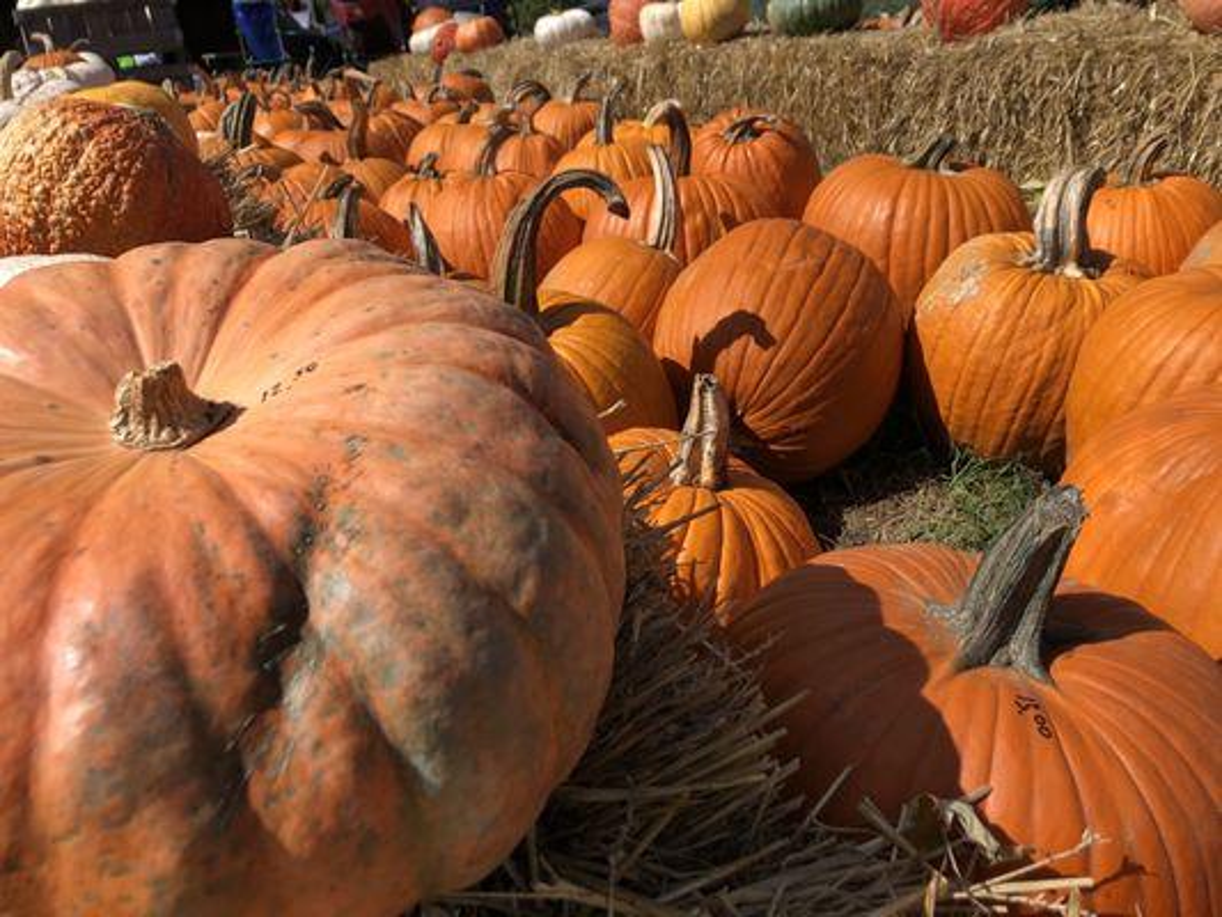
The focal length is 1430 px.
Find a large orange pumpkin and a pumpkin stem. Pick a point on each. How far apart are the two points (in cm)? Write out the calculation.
Large orange pumpkin: pixel (1014, 328), depth ≈ 146.7 cm
Pumpkin stem: pixel (1019, 585), depth ≈ 94.8 cm
Difference in the image plane ≈ 25.9 cm
Depth difference = 146.7 - 94.8 = 51.9 cm
Total distance = √(difference in the image plane² + depth difference²) = √(25.9² + 51.9²) = 58.0 cm
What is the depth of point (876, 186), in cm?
174.2
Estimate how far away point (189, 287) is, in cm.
89.0
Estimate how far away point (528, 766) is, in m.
0.79
